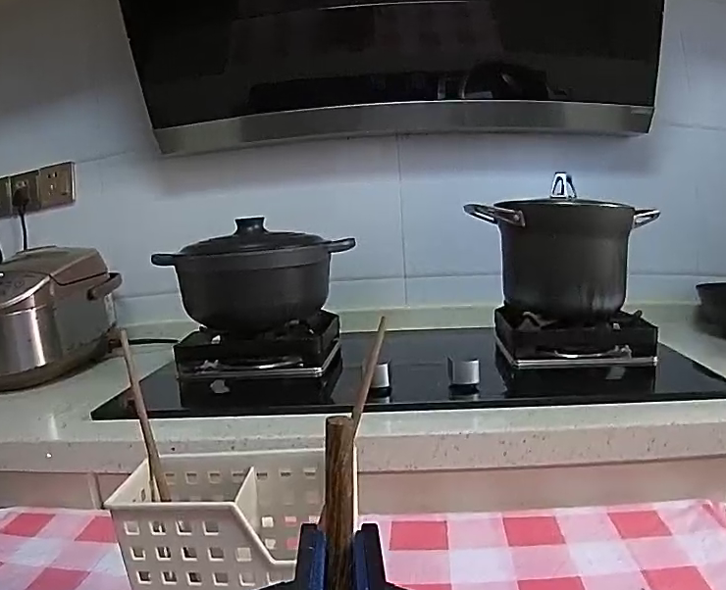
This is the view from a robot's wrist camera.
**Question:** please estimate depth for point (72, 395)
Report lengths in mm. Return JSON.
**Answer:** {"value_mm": 806}

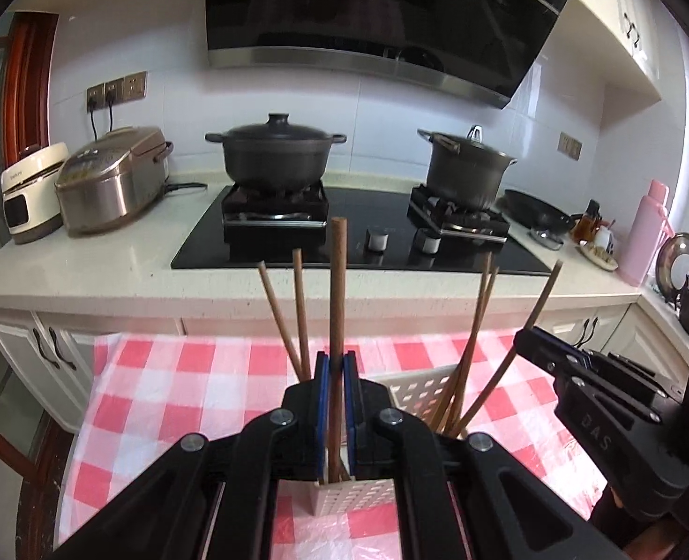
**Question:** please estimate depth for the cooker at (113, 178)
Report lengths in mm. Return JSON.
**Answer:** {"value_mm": 439}

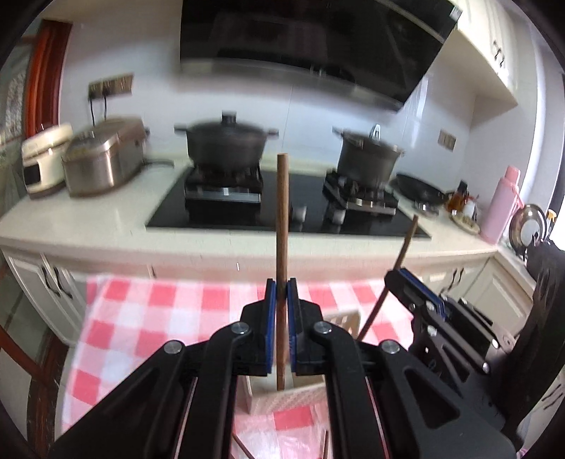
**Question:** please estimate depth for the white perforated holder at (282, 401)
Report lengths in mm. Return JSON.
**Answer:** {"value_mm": 186}

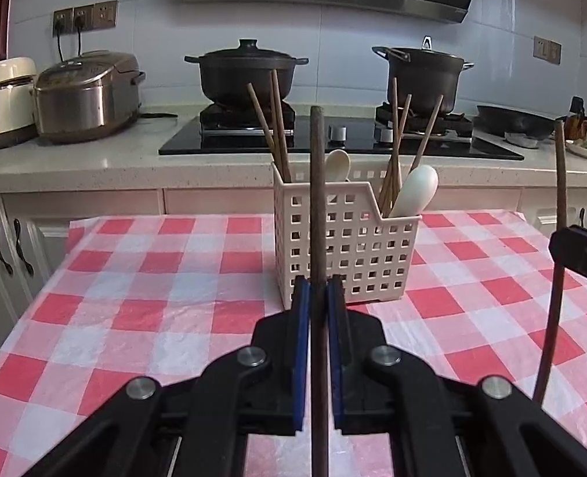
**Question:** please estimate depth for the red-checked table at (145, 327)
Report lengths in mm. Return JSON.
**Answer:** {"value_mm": 352}

